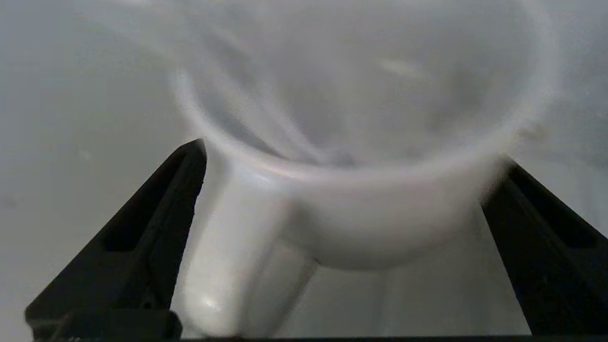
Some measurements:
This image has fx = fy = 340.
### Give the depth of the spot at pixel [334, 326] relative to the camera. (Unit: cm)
Approximately 11.8 centimetres.

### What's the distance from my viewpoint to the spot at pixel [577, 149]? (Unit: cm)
Looks like 14.0 centimetres.

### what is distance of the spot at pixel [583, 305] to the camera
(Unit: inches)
Depth: 2.5 inches.

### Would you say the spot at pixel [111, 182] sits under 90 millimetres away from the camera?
no

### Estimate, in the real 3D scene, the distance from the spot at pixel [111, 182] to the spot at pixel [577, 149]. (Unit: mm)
Roughly 219 millimetres in a straight line.

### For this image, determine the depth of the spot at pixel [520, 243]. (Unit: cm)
Depth: 8.3 centimetres.

